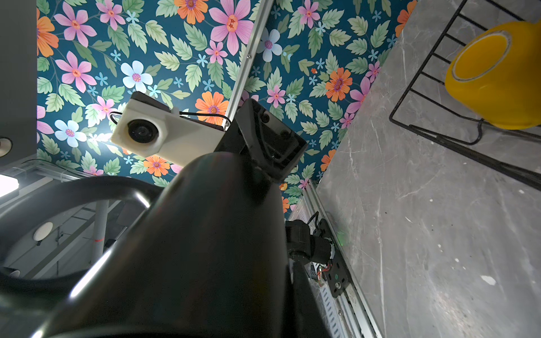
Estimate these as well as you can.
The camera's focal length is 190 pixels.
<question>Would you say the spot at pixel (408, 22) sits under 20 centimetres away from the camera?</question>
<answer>no</answer>
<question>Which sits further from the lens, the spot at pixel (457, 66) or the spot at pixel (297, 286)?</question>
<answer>the spot at pixel (457, 66)</answer>
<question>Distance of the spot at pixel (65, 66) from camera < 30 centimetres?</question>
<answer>no</answer>
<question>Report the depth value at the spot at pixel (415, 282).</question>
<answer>31.3 centimetres</answer>
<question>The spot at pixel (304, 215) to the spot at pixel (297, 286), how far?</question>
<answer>68.6 centimetres</answer>
